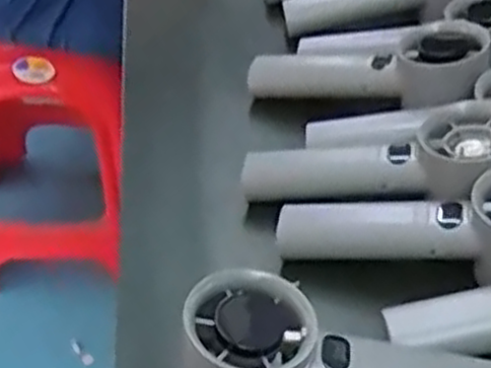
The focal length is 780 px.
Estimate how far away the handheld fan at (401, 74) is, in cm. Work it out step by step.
Edges: (249, 93), (489, 47)
Real size ≈ 16.4 cm
Size in the image = √((489 − 249)² + (93 − 47)²) = 244 px
Depth = focal length × real size ÷ size in the image = 780 × 16.4 ÷ 244 = 52.4 cm
